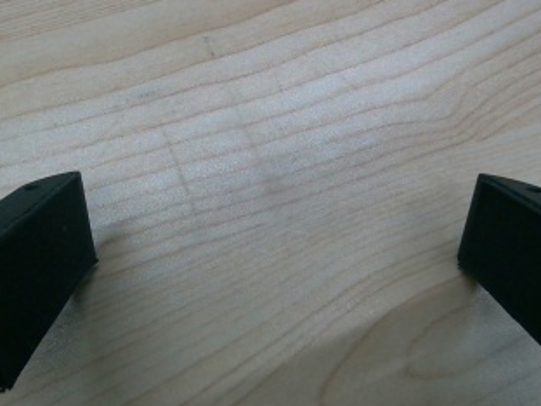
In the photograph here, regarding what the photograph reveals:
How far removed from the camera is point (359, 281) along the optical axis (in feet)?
0.297

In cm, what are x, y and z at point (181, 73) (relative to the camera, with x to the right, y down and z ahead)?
(-2.6, -3.8, 10.9)

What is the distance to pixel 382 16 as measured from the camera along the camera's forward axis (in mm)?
125

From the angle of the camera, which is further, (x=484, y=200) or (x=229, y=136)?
(x=229, y=136)

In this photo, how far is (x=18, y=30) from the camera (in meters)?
0.111

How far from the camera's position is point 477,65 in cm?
12.0

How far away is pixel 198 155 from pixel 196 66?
0.030 m

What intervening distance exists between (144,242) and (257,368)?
0.039 m

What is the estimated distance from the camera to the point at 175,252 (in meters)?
0.089

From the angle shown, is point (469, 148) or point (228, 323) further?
point (469, 148)

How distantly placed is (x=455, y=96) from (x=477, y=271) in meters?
0.057

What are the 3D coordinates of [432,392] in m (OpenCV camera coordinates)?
(0.035, 0.041, 0.083)

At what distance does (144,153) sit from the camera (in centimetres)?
9.8

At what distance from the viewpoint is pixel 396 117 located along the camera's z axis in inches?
4.31

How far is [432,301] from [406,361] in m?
0.016

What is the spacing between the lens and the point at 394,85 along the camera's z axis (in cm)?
11.4

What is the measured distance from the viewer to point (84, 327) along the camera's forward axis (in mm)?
81

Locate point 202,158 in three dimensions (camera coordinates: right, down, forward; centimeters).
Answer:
(-1.8, -1.2, 9.9)

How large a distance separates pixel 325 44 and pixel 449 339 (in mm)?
90

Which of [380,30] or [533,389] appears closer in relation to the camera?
[533,389]
